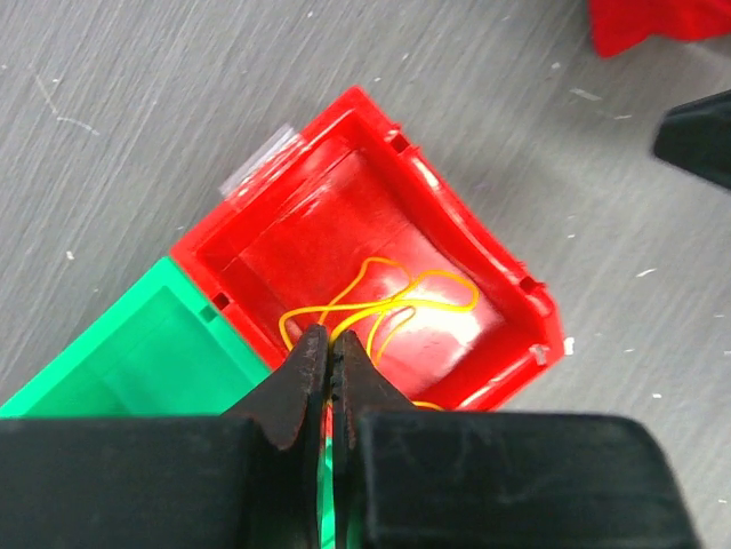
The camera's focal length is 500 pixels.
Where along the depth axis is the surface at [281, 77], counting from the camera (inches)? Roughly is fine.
12 inches

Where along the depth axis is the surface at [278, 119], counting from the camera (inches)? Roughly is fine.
12 inches

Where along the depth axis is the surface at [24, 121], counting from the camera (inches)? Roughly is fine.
12 inches

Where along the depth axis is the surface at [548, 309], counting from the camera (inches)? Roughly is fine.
9 inches

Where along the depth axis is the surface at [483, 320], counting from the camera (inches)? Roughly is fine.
12 inches

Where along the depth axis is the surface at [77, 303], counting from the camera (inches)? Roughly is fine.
12 inches

